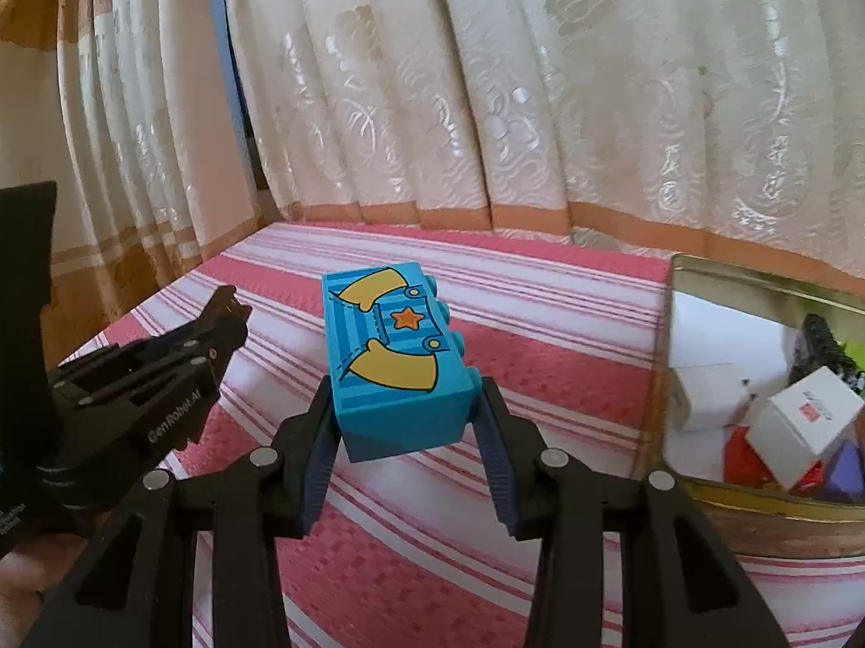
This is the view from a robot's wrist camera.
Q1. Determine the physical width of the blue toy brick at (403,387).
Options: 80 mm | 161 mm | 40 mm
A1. 40 mm

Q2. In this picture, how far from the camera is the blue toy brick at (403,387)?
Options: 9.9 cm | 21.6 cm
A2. 9.9 cm

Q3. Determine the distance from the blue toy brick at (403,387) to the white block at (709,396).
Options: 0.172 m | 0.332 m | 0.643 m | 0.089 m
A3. 0.172 m

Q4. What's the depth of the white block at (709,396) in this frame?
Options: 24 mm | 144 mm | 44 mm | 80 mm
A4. 144 mm

